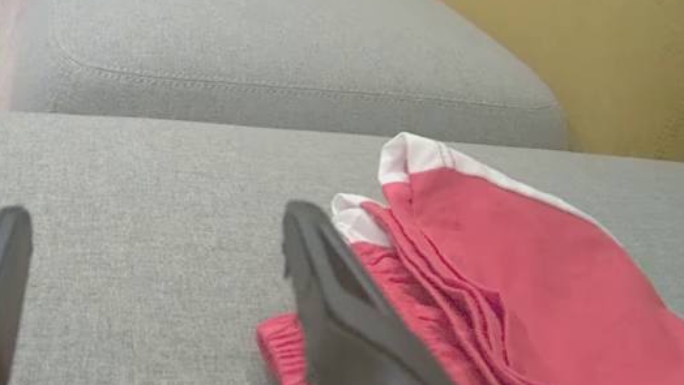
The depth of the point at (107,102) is 0.52 m.
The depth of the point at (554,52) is 0.82 m.
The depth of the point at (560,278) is 0.26 m.
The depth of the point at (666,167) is 0.54 m.
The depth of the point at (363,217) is 0.23 m.
